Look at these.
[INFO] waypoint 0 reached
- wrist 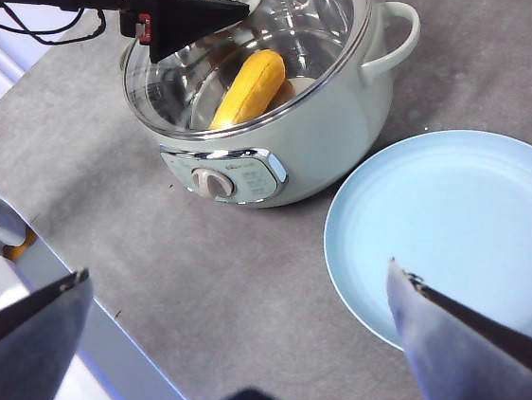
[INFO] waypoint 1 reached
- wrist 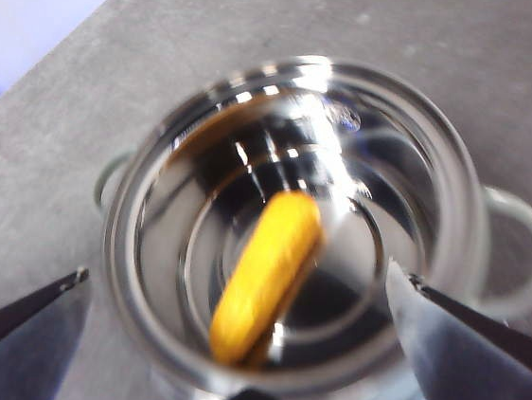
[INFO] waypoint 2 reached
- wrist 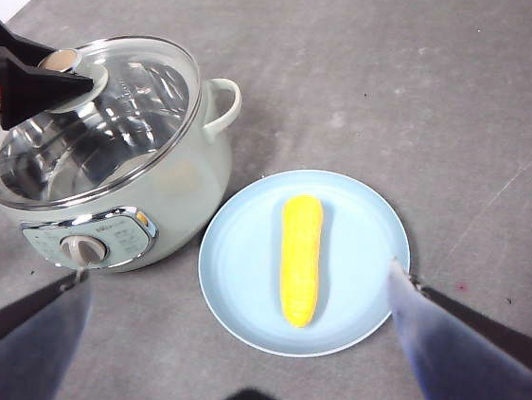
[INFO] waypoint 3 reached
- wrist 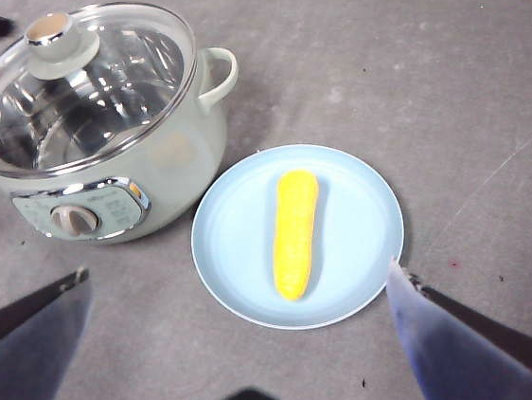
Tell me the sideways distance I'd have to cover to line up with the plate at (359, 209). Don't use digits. One hundred sixteen millimetres right
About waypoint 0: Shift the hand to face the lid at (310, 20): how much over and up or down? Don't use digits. Seventy millimetres right, eighty-three millimetres up
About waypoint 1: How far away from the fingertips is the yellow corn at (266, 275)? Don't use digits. One hundred sixty-eight millimetres
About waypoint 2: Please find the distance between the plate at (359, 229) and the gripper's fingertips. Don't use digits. Three hundred seventeen millimetres
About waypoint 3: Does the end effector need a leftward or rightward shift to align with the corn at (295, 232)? Right
